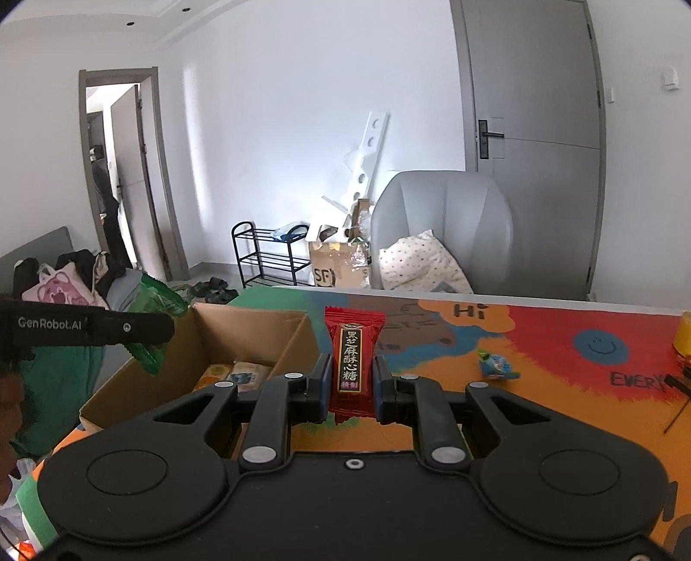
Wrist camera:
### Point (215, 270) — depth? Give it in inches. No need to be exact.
Roughly 108 in

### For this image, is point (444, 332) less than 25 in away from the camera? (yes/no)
Yes

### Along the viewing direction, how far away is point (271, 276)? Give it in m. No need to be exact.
Roughly 2.51 m

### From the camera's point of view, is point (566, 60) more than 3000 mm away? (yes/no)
No

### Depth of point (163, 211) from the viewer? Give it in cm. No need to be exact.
Roughly 248 cm

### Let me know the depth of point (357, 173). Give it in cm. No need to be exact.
Roughly 188 cm

